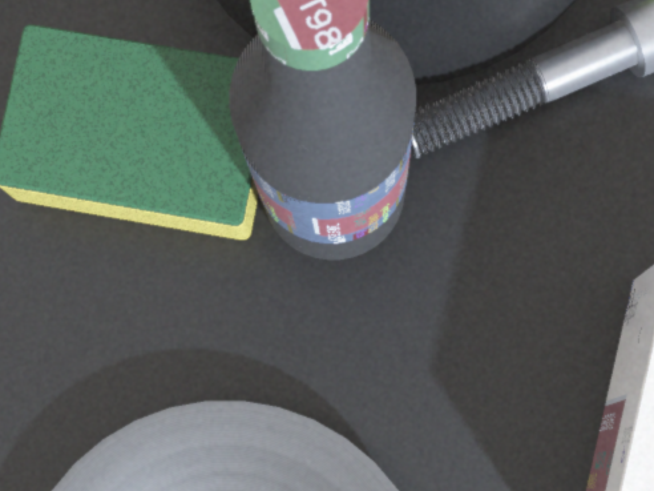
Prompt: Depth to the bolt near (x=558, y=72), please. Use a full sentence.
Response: Measured from the camera, the bolt near (x=558, y=72) is 54.7 cm away.

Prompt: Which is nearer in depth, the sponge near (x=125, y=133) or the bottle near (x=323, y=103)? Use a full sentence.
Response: Of the two, the sponge near (x=125, y=133) and the bottle near (x=323, y=103), the one nearest the camera is the bottle.

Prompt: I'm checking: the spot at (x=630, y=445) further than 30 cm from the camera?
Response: Yes.

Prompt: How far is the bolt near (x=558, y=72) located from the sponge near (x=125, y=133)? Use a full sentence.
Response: In the real scene, the bolt near (x=558, y=72) and the sponge near (x=125, y=133) are separated by 17.6 cm, point to point.

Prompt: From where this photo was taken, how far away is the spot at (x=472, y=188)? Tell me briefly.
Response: The depth of the spot at (x=472, y=188) is 56.5 cm.

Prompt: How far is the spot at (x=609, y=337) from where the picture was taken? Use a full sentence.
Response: The image puts the spot at (x=609, y=337) at a depth of 55.3 cm.

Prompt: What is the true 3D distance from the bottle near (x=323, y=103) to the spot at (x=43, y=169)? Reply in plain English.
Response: Straight-line distance, the bottle near (x=323, y=103) to the spot at (x=43, y=169): 19.0 cm.

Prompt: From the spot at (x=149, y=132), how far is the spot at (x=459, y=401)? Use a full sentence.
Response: A string stretched from the spot at (x=149, y=132) to the spot at (x=459, y=401) would measure 16.6 cm.

